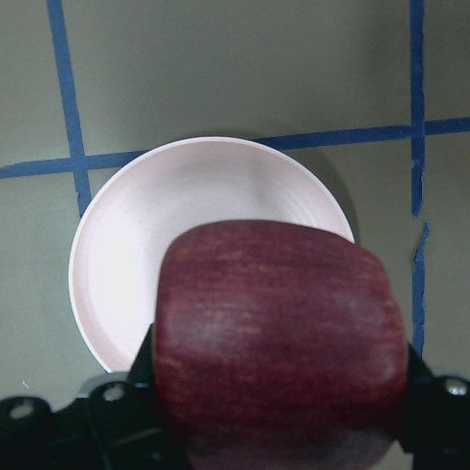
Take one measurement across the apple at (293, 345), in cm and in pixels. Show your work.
Real size ≈ 6.7 cm
Edge pixels: (154, 345), (406, 345)
Size in the image = 406 − 154 = 252 px
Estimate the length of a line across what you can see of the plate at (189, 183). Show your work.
Real size ≈ 18.0 cm
Edge pixels: (71, 299), (302, 166)
Size in the image = √((302 − 71)² + (299 − 166)²) = 267 px
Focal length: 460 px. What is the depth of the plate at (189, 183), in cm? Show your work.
Depth = focal length × real size ÷ size in the image = 460 × 18.0 ÷ 267 = 31.0 cm
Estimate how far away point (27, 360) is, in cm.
35.1
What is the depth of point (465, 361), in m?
0.366
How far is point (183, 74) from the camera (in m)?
0.313
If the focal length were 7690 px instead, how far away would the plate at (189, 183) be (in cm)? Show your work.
Depth = focal length × real size ÷ size in the image = 7690 × 18.0 ÷ 267 = 518.4 cm
